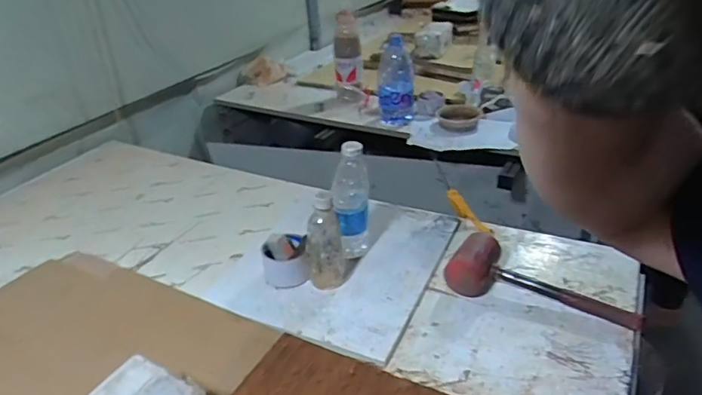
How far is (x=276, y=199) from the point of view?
3.503 feet

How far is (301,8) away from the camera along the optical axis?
186.1cm

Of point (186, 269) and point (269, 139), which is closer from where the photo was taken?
point (186, 269)

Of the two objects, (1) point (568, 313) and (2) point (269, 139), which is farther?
(2) point (269, 139)

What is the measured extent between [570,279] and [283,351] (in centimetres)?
47.0

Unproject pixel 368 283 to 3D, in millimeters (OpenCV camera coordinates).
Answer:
(29, 140, 801)

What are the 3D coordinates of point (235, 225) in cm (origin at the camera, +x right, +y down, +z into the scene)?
(-23.2, 5.6, 99.7)

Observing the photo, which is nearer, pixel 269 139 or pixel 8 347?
pixel 8 347

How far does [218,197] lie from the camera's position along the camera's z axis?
3.569ft

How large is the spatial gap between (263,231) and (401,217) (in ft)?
0.905

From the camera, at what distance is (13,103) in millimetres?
1146

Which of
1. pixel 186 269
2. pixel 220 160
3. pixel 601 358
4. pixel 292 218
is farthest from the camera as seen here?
pixel 220 160

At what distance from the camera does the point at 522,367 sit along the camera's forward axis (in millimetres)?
662

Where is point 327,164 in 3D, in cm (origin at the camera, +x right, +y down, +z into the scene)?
(-7.2, -9.9, 149.7)

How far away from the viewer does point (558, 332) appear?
701 millimetres

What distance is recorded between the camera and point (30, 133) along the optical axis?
118.9 centimetres

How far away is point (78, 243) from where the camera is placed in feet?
3.200

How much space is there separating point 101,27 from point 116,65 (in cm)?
11.0

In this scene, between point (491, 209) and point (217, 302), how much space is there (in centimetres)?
95.7

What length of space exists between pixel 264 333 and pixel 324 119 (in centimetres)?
88.0

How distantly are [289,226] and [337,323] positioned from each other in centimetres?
31.5

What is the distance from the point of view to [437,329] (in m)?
0.731

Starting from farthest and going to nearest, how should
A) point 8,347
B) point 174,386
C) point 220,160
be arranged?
1. point 220,160
2. point 8,347
3. point 174,386
